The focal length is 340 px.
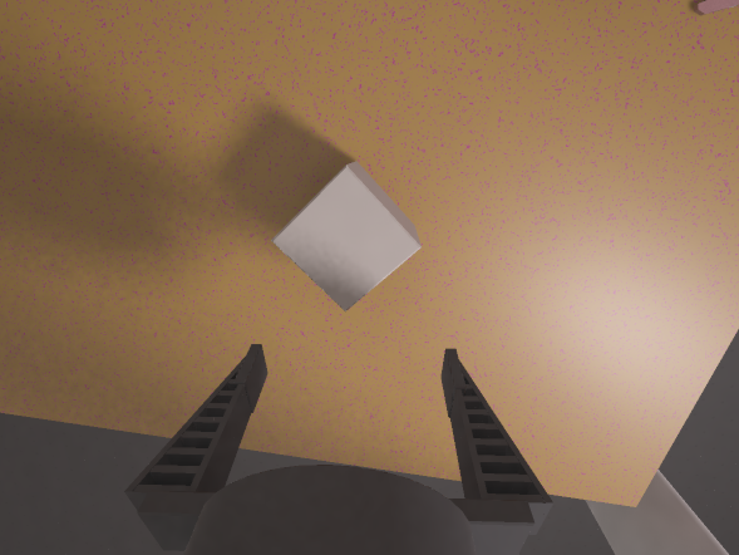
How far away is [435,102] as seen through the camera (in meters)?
0.166

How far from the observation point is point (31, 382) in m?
0.243

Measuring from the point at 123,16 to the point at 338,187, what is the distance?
137 mm

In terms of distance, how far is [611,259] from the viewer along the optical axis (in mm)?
189

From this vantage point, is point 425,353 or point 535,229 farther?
point 425,353

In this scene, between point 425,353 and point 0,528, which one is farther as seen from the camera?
point 0,528

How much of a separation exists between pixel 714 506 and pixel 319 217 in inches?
64.57

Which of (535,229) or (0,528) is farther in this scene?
(0,528)

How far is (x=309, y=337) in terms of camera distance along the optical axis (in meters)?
0.218

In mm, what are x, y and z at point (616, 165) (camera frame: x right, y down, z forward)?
(126, -57, 171)

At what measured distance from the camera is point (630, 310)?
199 millimetres

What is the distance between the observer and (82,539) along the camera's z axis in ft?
4.318

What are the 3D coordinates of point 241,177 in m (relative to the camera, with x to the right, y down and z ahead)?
(-0.069, -0.054, 0.185)

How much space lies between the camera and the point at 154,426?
251 mm

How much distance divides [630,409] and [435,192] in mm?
193

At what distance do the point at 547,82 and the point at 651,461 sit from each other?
25.8cm

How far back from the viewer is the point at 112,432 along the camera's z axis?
3.667ft
